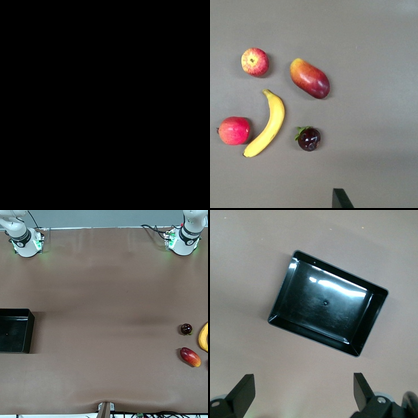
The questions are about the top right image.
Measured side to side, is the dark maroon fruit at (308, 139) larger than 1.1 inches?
Yes.
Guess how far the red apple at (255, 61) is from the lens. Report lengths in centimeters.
About 53.6 centimeters.
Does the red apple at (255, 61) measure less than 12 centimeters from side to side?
Yes.
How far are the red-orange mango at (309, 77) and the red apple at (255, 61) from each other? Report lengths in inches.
About 5.5 inches.
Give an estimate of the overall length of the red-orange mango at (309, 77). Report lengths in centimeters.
About 11.6 centimeters.
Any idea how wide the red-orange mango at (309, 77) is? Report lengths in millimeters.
About 63 millimeters.
